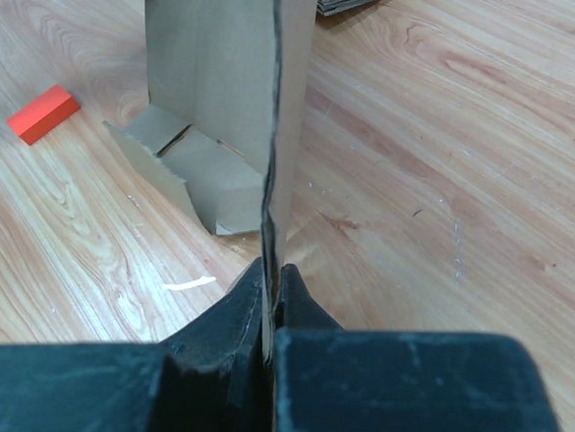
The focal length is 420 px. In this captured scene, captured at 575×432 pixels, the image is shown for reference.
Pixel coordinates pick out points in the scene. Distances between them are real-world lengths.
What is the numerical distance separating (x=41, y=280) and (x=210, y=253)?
11.2 centimetres

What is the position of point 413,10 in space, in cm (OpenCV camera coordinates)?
(10.4, -17.0, 34.7)

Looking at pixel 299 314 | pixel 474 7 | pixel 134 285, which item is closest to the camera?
pixel 299 314

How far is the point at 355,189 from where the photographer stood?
0.272m

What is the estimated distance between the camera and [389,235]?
0.831 feet

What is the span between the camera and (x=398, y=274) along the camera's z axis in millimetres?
241

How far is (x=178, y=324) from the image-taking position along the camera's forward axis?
244 mm

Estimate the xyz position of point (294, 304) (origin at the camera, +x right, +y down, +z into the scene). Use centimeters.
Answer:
(0.2, 2.1, 9.9)

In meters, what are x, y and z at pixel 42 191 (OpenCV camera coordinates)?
(-0.178, -0.018, 0.307)

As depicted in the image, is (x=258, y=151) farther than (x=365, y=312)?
Yes

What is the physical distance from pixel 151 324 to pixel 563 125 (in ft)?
0.952

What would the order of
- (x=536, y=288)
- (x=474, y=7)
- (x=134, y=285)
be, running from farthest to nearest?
1. (x=474, y=7)
2. (x=134, y=285)
3. (x=536, y=288)

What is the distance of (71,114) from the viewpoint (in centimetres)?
34.3

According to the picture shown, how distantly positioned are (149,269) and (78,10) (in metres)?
0.303

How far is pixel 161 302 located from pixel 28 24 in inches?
13.39

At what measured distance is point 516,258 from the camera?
236 millimetres

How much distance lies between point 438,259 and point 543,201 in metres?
0.075

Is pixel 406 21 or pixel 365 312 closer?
pixel 365 312

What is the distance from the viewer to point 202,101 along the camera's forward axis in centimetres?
29.4

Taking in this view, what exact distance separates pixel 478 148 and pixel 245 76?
157mm

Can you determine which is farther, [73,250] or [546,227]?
[73,250]

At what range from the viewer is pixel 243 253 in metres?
0.261

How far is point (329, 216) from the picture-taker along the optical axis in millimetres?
265
